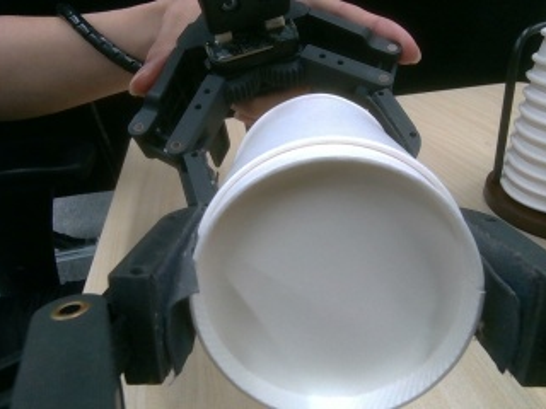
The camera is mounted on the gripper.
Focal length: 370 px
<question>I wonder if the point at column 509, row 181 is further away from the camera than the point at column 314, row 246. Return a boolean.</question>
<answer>true</answer>
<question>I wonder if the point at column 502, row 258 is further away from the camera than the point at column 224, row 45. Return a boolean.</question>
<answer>false</answer>
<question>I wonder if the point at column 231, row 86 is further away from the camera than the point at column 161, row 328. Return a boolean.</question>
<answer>true</answer>
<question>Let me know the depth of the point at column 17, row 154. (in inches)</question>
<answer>16.2</answer>
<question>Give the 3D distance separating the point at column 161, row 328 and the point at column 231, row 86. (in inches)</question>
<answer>5.8</answer>
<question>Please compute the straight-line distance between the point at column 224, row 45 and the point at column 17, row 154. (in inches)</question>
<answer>13.2</answer>
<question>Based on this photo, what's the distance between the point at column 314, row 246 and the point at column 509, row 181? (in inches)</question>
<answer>10.9</answer>
